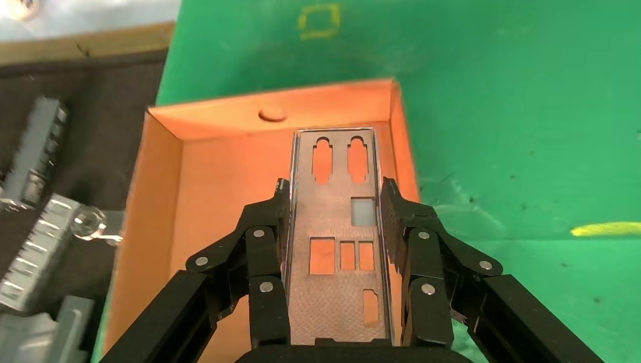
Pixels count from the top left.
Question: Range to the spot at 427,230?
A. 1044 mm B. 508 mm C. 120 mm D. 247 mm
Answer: C

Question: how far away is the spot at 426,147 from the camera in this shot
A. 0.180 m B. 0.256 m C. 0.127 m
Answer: B

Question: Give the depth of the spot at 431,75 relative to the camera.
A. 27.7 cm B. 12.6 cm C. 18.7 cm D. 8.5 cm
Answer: A

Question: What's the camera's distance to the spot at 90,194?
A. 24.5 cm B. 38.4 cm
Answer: B

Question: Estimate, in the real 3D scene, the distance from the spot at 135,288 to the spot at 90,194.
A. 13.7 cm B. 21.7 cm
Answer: B

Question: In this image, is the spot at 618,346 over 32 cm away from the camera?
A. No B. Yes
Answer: A

